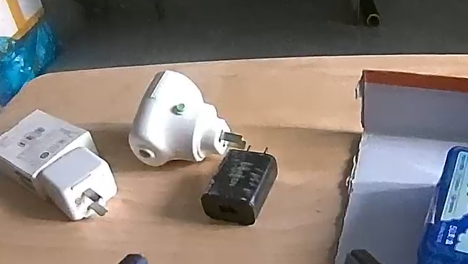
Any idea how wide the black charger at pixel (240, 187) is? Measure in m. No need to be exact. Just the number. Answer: 0.03
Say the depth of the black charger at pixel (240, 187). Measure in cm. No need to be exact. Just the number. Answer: 28
